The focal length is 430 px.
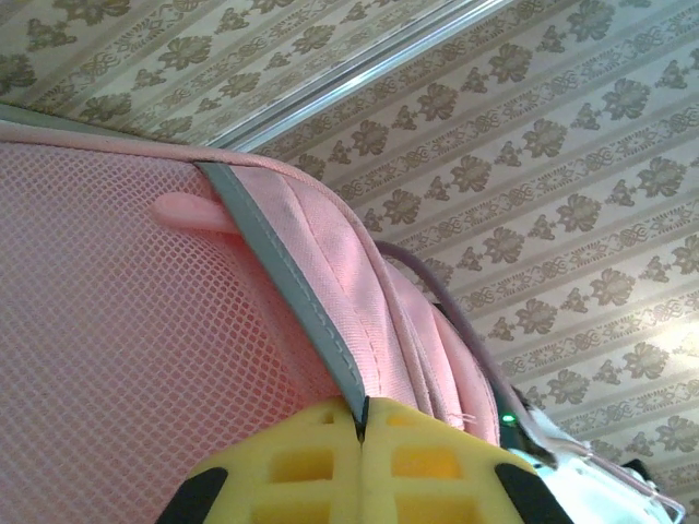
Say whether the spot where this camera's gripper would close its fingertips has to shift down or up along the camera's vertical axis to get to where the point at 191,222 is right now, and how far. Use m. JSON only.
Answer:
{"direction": "up", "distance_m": 0.046}

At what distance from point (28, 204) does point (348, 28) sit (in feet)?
2.110

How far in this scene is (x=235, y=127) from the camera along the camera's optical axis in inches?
31.92

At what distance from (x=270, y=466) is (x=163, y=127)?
2.375ft

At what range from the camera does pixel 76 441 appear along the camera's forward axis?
100 millimetres

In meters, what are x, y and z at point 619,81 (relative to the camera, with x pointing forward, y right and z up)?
(0.692, 0.438, 0.298)

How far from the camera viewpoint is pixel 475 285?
77.9 centimetres

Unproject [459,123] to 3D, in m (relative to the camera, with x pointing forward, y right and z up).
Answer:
(0.753, 0.188, 0.247)

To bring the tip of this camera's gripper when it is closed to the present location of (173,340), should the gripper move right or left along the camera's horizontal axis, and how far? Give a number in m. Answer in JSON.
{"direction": "left", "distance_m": 0.050}

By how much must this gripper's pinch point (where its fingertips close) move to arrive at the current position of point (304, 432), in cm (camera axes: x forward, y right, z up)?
(-2.0, -1.0, 0.5)

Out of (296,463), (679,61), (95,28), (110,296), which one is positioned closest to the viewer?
(296,463)

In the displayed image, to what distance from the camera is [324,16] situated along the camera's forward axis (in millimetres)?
589

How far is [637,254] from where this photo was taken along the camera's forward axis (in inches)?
28.19

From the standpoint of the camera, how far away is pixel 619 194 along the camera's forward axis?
71.1cm

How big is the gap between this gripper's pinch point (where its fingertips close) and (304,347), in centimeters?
2.5

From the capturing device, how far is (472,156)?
0.755 m

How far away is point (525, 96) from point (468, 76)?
0.343ft

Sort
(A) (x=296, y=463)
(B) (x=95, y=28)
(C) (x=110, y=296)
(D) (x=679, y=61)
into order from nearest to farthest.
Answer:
1. (A) (x=296, y=463)
2. (C) (x=110, y=296)
3. (B) (x=95, y=28)
4. (D) (x=679, y=61)

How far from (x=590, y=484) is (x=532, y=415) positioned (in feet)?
0.210

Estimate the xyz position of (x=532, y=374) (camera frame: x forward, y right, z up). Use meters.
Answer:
(0.776, 0.328, -0.206)

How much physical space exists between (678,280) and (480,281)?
0.323m

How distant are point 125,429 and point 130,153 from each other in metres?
0.077

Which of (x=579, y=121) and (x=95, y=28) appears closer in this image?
(x=95, y=28)

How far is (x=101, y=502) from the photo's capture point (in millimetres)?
98

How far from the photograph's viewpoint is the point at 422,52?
753 millimetres

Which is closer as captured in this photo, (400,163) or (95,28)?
(95,28)

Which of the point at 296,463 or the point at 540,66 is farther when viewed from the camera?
the point at 540,66
